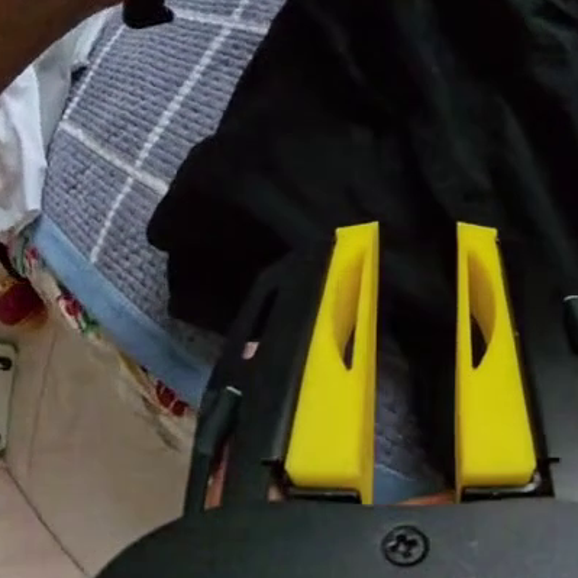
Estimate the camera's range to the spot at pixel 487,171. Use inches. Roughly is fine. 7 inches, roughly.
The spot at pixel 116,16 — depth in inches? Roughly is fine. About 16 inches from the camera.
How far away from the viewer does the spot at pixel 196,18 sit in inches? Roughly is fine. Looks like 13 inches.
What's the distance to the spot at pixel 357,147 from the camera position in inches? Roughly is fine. I'd estimate 9 inches.
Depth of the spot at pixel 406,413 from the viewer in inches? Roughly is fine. It's roughly 8 inches from the lens.
